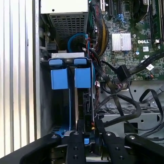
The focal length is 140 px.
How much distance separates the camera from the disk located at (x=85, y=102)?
roughly 0.183 meters
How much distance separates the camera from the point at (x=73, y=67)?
roughly 0.192 meters
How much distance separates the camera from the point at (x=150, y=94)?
roughly 0.322 meters
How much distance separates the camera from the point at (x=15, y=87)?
roughly 0.332 meters
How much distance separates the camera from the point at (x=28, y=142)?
roughly 0.325 meters
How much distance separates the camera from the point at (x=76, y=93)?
roughly 0.184 meters
